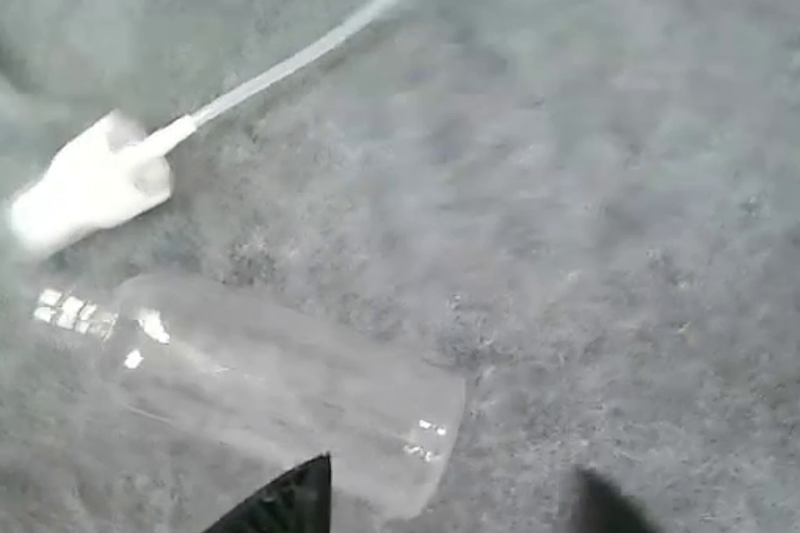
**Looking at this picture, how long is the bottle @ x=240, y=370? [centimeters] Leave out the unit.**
13.2

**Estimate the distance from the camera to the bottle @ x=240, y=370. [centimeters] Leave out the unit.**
21.7

